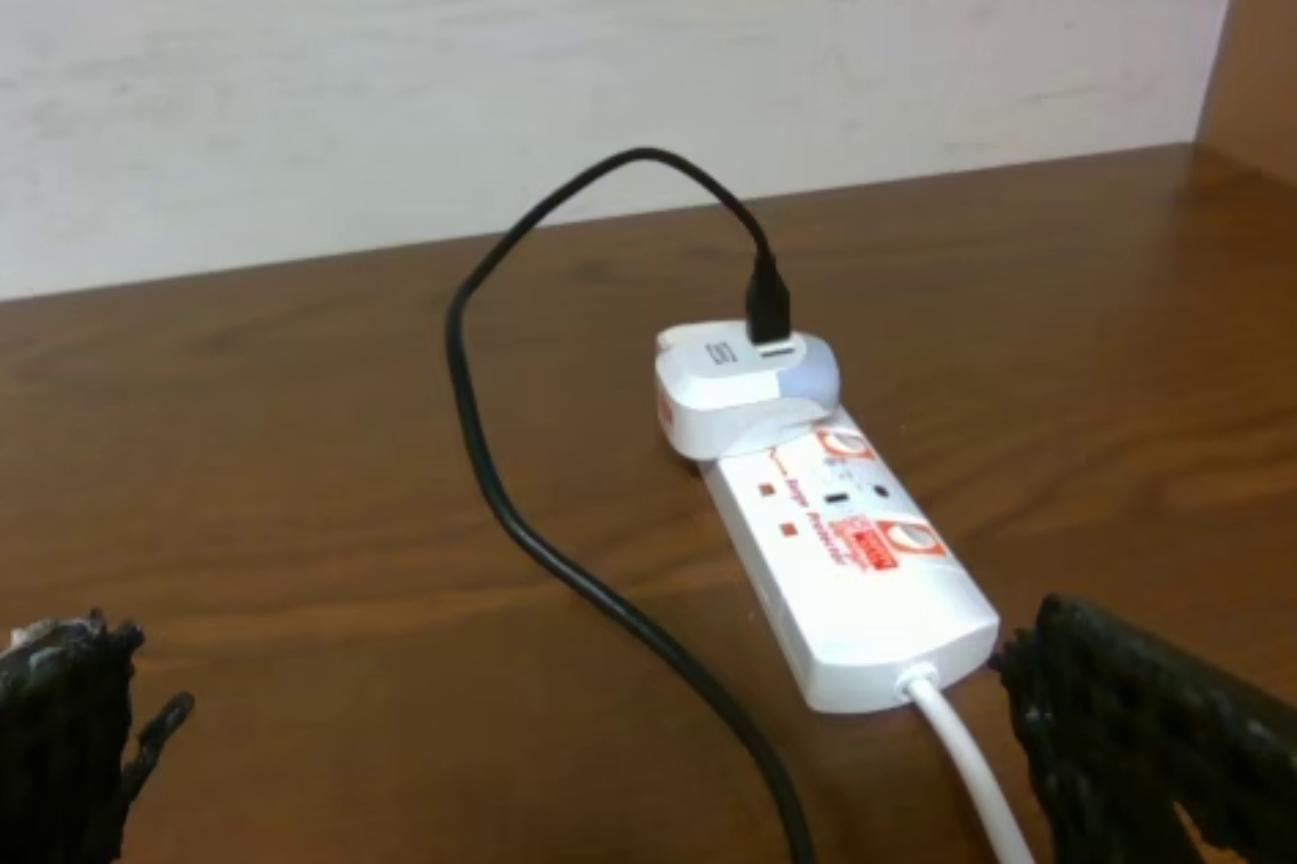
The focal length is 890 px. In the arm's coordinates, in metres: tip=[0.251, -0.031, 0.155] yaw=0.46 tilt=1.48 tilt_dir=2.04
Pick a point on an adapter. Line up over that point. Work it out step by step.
Adapter: at (741, 393)
Where the gripper would land: below the picture
Gap right in the picture ≈ 0.060 m
Gap up in the picture ≈ 0.225 m
Picture right, in the arm's axes = (cos(yaw), sin(yaw)) = (cos(0.46), sin(0.46)) = (0.896, 0.444)
Picture up, in the arm's axes = (-sin(yaw), cos(yaw)) = (-0.444, 0.896)
Move = gap right * picture right + gap up * picture up = 0.060 * (0.896, 0.444) + 0.225 * (-0.444, 0.896) = (-0.046, 0.228) m
Goal = tip + move = (0.251, -0.031) + (-0.046, 0.228) = (0.205, 0.197) m
Distance to move = sqrt((-0.046)^2 + 0.228^2) = 0.233 m
Lined up to begin with (within 0.02 m)? 0.233 >= 0.02, so no
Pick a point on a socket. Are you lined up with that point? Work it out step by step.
Socket: at (848, 538)
Where the gripper would land: below the picture
Gap right in the picture ≈ 0.086 m
Gap up in the picture ≈ 0.167 m
Picture right, in the arm's axes = (cos(yaw), sin(yaw)) = (cos(0.46), sin(0.46)) = (0.896, 0.444)
Picture up, in the arm's axes = (-sin(yaw), cos(yaw)) = (-0.444, 0.896)
Move = gap right * picture right + gap up * picture up = 0.086 * (0.896, 0.444) + 0.167 * (-0.444, 0.896) = (0.003, 0.188) m
Goal = tip + move = (0.251, -0.031) + (0.003, 0.188) = (0.254, 0.157) m
Distance to move = sqrt(0.003^2 + 0.188^2) = 0.188 m
Lined up (within 0.02 m)? 0.188 >= 0.02, so no
